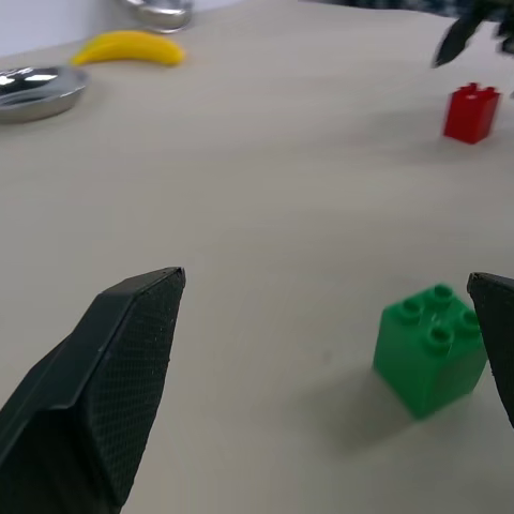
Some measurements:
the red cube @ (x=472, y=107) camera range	14.0 in
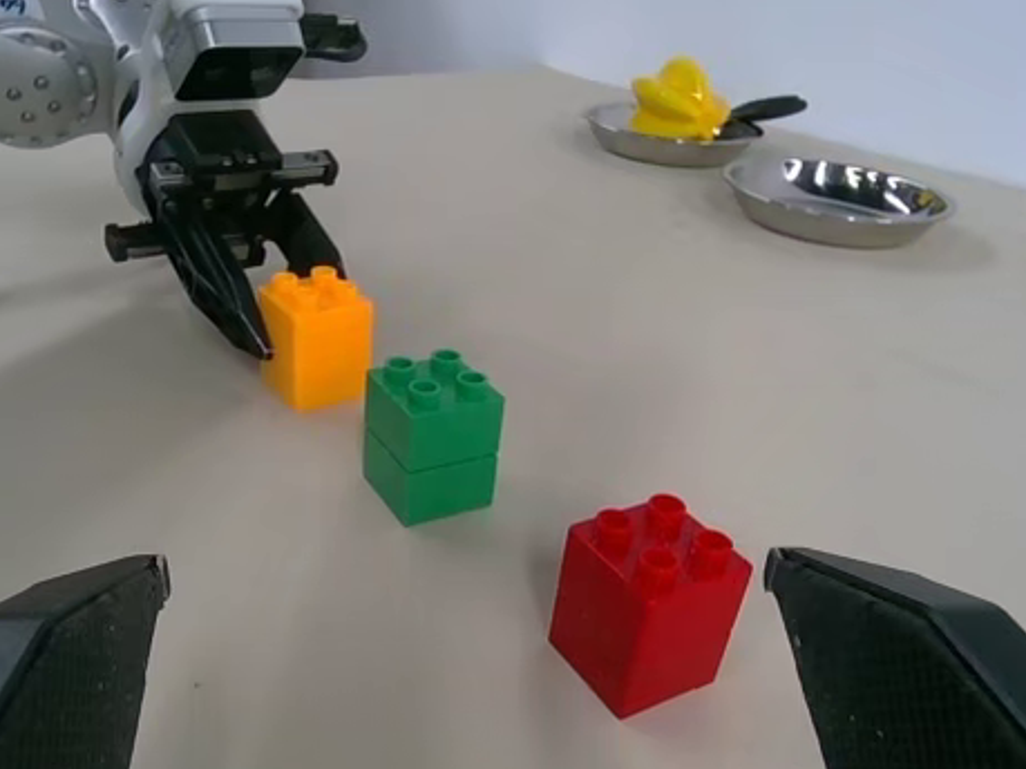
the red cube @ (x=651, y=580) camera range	7.6 in
